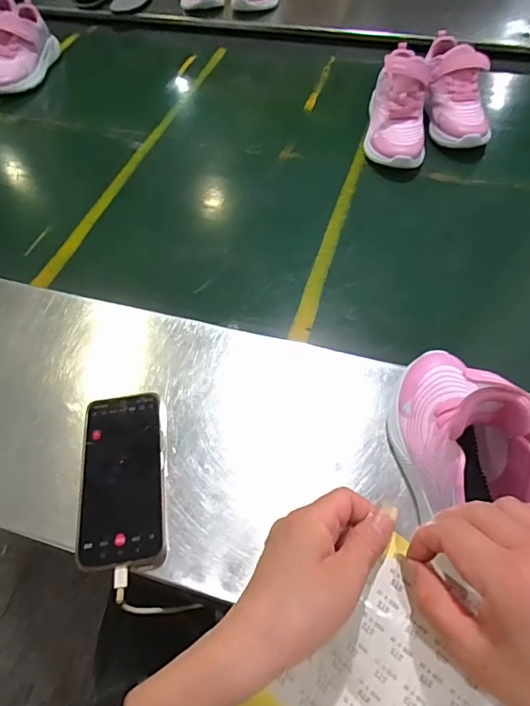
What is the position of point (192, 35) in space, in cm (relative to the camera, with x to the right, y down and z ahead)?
(-14.5, -63.2, 94.3)

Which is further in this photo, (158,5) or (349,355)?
(158,5)

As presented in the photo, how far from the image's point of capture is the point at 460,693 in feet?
0.877

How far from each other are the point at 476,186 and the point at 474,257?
5.31 inches

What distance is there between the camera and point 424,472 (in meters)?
0.404

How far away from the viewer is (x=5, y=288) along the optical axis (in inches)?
22.38

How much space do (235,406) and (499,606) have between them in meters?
0.315

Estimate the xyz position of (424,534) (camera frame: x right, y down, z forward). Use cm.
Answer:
(8.9, 10.1, 26.9)

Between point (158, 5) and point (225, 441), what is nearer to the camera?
point (225, 441)

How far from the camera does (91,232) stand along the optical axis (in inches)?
25.69

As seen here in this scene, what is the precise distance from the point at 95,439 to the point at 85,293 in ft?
0.704

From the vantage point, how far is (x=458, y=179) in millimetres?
693

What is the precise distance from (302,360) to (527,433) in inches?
9.55

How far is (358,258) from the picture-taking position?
0.623 metres

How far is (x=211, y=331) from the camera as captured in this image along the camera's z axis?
1.769 ft

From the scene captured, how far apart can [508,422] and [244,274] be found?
1.160 ft

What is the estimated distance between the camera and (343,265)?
2.025ft

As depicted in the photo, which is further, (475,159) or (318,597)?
(475,159)

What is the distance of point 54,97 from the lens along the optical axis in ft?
2.936

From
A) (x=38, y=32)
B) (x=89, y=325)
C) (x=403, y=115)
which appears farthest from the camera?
(x=38, y=32)

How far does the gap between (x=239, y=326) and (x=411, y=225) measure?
0.284 metres

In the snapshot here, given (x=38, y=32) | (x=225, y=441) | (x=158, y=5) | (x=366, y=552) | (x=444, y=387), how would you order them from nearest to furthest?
(x=366, y=552) → (x=444, y=387) → (x=225, y=441) → (x=38, y=32) → (x=158, y=5)

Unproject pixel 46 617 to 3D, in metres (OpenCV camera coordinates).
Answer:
(-0.465, 0.563, 1.001)
